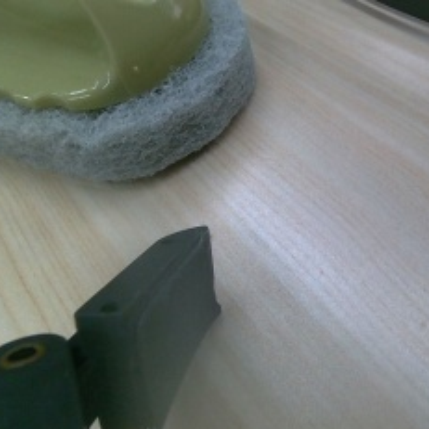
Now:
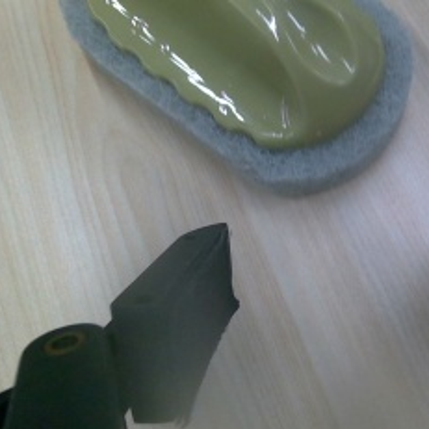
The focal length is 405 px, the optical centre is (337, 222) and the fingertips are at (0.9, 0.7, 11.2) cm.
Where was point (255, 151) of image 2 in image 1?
[70, 120]
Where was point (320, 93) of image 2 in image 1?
[123, 17]
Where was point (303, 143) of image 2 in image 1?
[126, 92]
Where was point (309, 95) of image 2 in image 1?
[110, 25]
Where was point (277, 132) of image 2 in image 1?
[90, 87]
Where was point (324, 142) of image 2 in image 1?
[151, 87]
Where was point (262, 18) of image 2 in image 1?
out of view
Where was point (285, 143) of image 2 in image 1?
[102, 96]
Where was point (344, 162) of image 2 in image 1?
[180, 102]
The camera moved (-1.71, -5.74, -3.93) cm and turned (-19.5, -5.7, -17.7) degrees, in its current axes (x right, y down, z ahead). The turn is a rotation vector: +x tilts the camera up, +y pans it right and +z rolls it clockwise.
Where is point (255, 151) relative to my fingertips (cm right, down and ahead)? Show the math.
Same point in image 1: (70, 120)
Lens distortion: small
Without the rotation = (70, 120) rotated by (19.5, 5.7, 17.7) degrees = (150, -121)
Shift in y = -121 - 151 = -272 px
Pixels from centre = -121 - 222 = -343 px
Depth = (focal length · move down - pixels from centre · move ahead) / shift = (405 · (-5.74) - (-343) · (-3.93)) / (-272) = (-2324.7 - 1347.99) / (-272) = -3672.69 / (-272) = 13.5 cm
Right of the camera = (x - centre x) · depth / focal length = (255 - 337) · 13.5 / 405 = -2.7 cm
Down from the camera = (y - centre y) · depth / focal length = (151 - 222) · 13.5 / 405 = -2.4 cm
From the fingertips = (right, down, depth) - fingertips = (-2.7, -2.4, 13.5) - (0.9, 0.7, 11.2) = (-3.6, -3.1, 2.3) cm
Between the fingers? no
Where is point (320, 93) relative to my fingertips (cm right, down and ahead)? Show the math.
Same point in image 1: (123, 17)
Lens distortion: small
Without the rotation = (123, 17) rotated by (19.5, 5.7, 17.7) degrees = (228, -257)
Shift in y = -257 - 93 = -350 px
Pixels from centre = -257 - 222 = -479 px
Depth = (focal length · move down - pixels from centre · move ahead) / shift = (405 · (-5.74) - (-479) · (-3.93)) / (-350) = (-2324.7 - 1882.47) / (-350) = -4207.17 / (-350) = 12.0 cm
Right of the camera = (x - centre x) · depth / focal length = (320 - 337) · 12.0 / 405 = -0.5 cm
Down from the camera = (y - centre y) · depth / focal length = (93 - 222) · 12.0 / 405 = -3.8 cm
From the fingertips = (right, down, depth) - fingertips = (-0.5, -3.8, 12.0) - (0.9, 0.7, 11.2) = (-1.4, -4.5, 0.8) cm
Between the fingers? no
